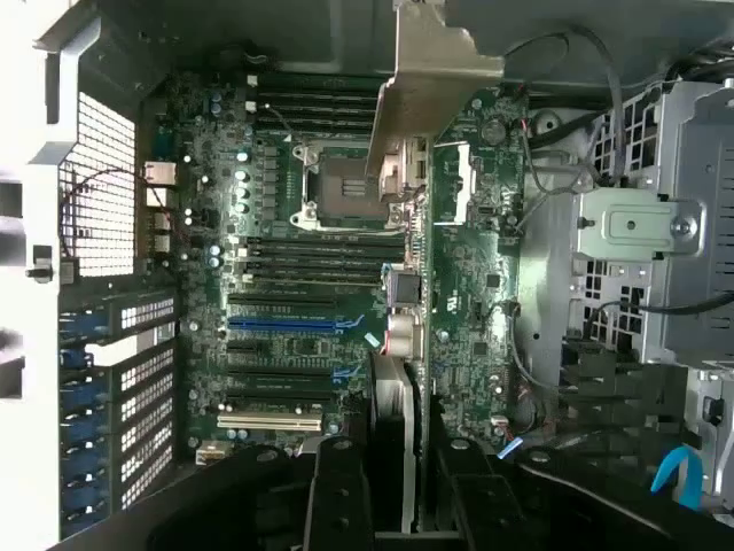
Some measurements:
lens-to-open case located at (104, 148) distance	290 millimeters.
larger camera distance the spot at (462, 443) or the spot at (90, 498)	The spot at (90, 498).
d_depth(the motherboard located at (286, 263), the gpu located at (397, 402))	246 millimeters.
the spot at (205, 459) camera distance	355 millimeters.
depth to the spot at (321, 88)	366 millimeters.
depth reading for the spot at (190, 187)	369 millimeters.
depth to the spot at (321, 343)	380 millimeters.
straight-line distance the open case located at (104, 148) to the motherboard located at (286, 263)	151 millimeters.
